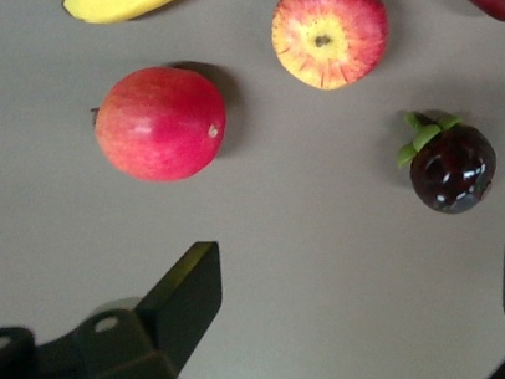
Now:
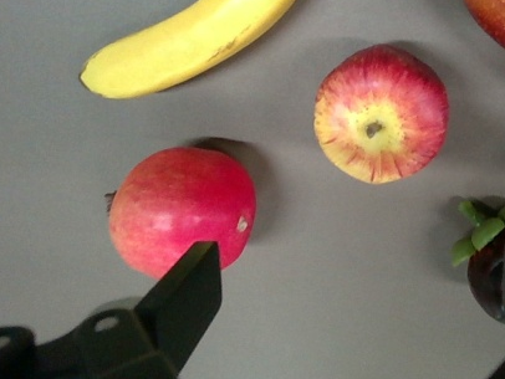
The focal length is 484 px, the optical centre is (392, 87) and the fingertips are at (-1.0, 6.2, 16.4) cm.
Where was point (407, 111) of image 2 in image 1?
[349, 23]
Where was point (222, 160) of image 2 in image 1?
[193, 77]
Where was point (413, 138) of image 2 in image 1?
[355, 47]
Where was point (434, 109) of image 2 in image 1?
[373, 22]
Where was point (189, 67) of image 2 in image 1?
out of view
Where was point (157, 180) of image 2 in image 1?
[137, 91]
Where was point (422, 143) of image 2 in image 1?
[363, 51]
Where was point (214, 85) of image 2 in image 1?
[185, 12]
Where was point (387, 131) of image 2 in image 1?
[333, 42]
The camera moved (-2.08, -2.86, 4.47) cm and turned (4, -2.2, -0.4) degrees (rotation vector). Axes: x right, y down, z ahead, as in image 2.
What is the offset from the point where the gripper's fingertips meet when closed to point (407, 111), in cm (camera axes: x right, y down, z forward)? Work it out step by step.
Same point in image 1: (349, 23)
Lens distortion: small
Without the rotation = (349, 23) rotated by (-4, 2.2, 0.4) degrees = (368, 57)
Parallax in y = 57 - 111 = -54 px
Pixels from centre = 57 - 87 = -30 px
Depth = (focal length * move down - pixels from centre * move ahead) / parallax = (484 * (-2.86) - (-30) * 4.47) / (-54) = (-1384.24 - (-134.1)) / (-54) = -1250.14 / (-54) = 23.2 cm
Right of the camera = (x - centre x) * depth / focal length = (407 - 392) * 23.2 / 484 = 0.7 cm
Down from the camera = (y - centre y) * depth / focal length = (111 - 87) * 23.2 / 484 = 1.2 cm
From the fingertips = (right, down, depth) - fingertips = (0.7, 1.2, 23.2) - (-1.0, 6.2, 16.4) = (1.7, -5.0, 6.8) cm
Would the fingertips close on that exact spot? no
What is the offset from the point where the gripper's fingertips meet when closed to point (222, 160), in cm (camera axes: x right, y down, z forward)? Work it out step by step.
Same point in image 1: (193, 77)
Lens distortion: small
Without the rotation = (193, 77) rotated by (-4, 2.2, 0.4) degrees = (214, 109)
Parallax in y = 109 - 160 = -51 px
Pixels from centre = 109 - 87 = 22 px
Depth = (focal length * move down - pixels from centre * move ahead) / parallax = (484 * (-2.86) - 22 * 4.47) / (-51) = (-1384.24 - 98.34) / (-51) = -1482.58 / (-51) = 29.1 cm
Right of the camera = (x - centre x) * depth / focal length = (222 - 392) * 29.1 / 484 = -10.2 cm
Down from the camera = (y - centre y) * depth / focal length = (160 - 87) * 29.1 / 484 = 4.4 cm
From the fingertips = (right, down, depth) - fingertips = (-10.2, 4.4, 29.1) - (-1.0, 6.2, 16.4) = (-9.2, -1.8, 12.7) cm
Would the fingertips close on that exact spot? no
